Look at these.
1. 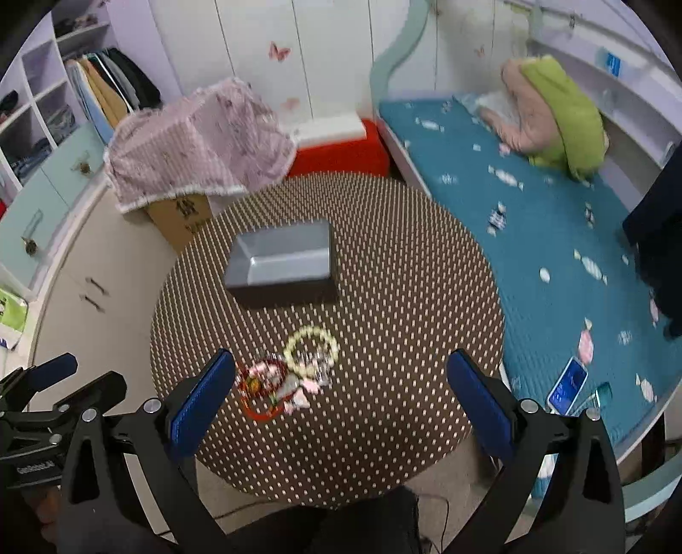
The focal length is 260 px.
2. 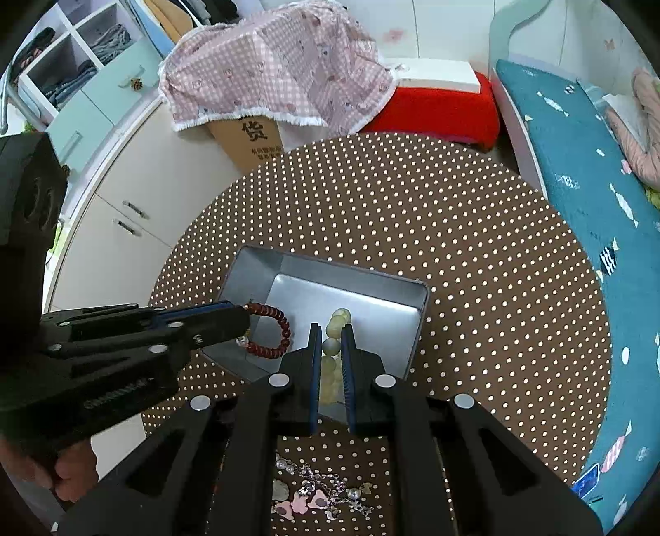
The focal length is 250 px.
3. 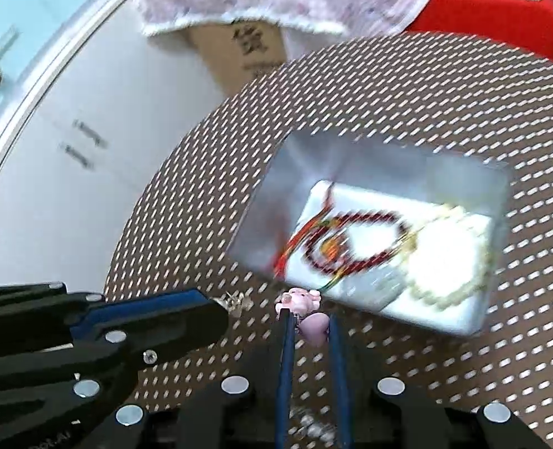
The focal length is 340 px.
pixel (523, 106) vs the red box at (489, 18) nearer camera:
pixel (523, 106)
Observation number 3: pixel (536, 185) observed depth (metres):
0.20
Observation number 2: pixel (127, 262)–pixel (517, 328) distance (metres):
1.00
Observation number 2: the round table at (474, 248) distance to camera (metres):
0.21
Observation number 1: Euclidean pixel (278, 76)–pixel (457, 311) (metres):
1.53
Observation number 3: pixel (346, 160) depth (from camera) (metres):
0.22
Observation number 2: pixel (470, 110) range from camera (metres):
0.83
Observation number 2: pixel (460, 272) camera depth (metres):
0.20
